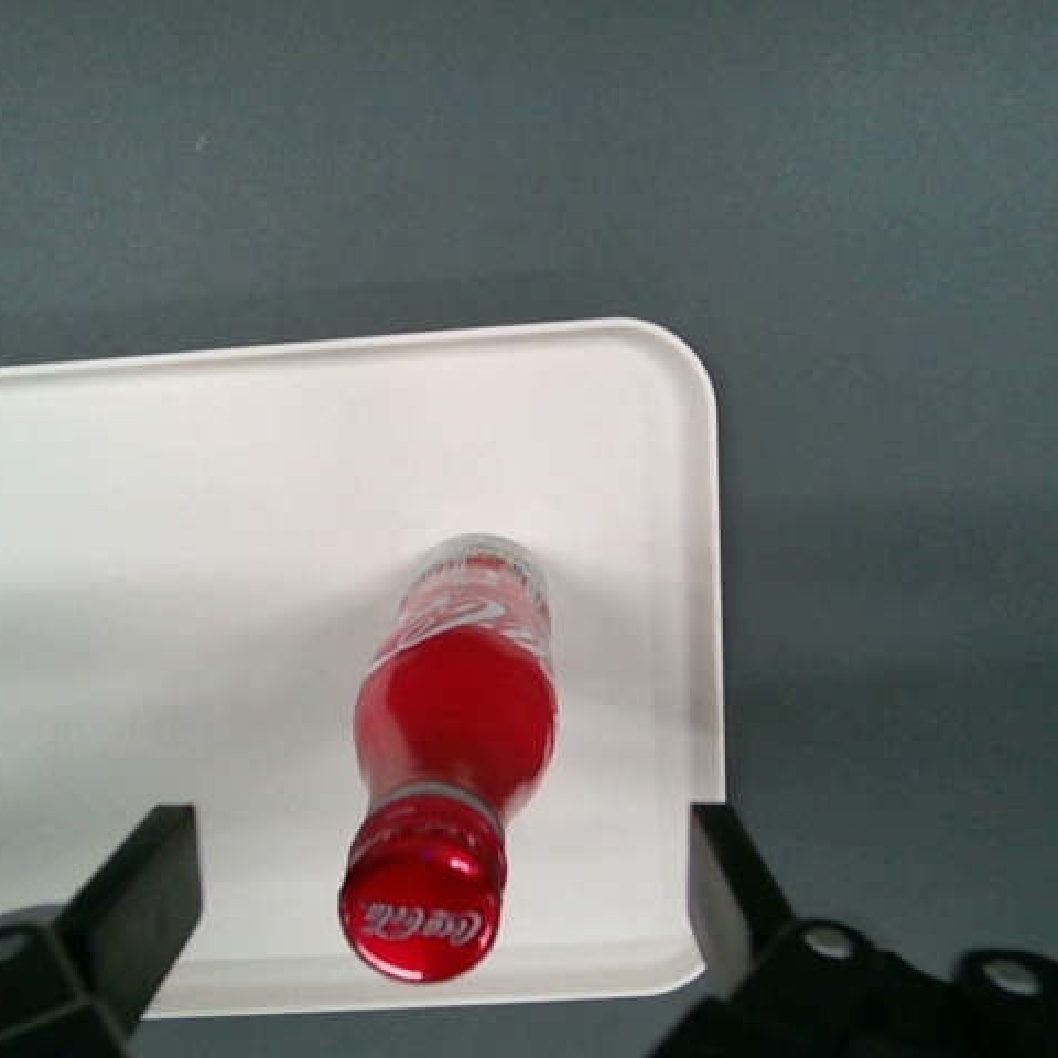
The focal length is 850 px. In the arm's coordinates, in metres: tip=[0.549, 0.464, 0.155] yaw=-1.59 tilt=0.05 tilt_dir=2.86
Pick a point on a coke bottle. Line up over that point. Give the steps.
Coke bottle: pixel (450, 748)
Where the gripper would land: (435, 821)
Offset right in the picture ≈ 0.001 m
Offset up in the picture ≈ 0.003 m
Picture right, in the arm's axes = (cos(yaw), sin(yaw)) = (cos(-1.59), sin(-1.59)) = (-0.019, -1.000)
Picture up, in the arm's axes = (-sin(yaw), cos(yaw)) = (1.000, -0.019)
Move = offset right × picture right + offset up × picture up = 0.001 × (-0.019, -1.000) + 0.003 × (1.000, -0.019) = (0.003, -0.001) m
Target = tip + move = (0.549, 0.464) + (0.003, -0.001) = (0.552, 0.463) m
Distance to move = √(0.003² + (-0.001)²) = 0.003 m
Lined up already (within 0.02 m)? 0.003 < 0.02, so yes
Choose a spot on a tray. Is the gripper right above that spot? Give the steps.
Tray: pixel (38, 598)
Where the gripper would land: (435, 821)
Offset right in the picture ≈ -0.165 m
Offset up in the picture ≈ 0.001 m
Picture right, in the arm's axes = (cos(yaw), sin(yaw)) = (cos(-1.59), sin(-1.59)) = (-0.019, -1.000)
Picture up, in the arm's axes = (-sin(yaw), cos(yaw)) = (1.000, -0.019)
Move = offset right × picture right + offset up × picture up = -0.165 × (-0.019, -1.000) + 0.001 × (1.000, -0.019) = (0.004, 0.165) m
Target = tip + move = (0.549, 0.464) + (0.004, 0.165) = (0.553, 0.629) m
Distance to move = √(0.004² + 0.165²) = 0.165 m
Lined up (within 0.02 m)? 0.165 ≥ 0.02, so no
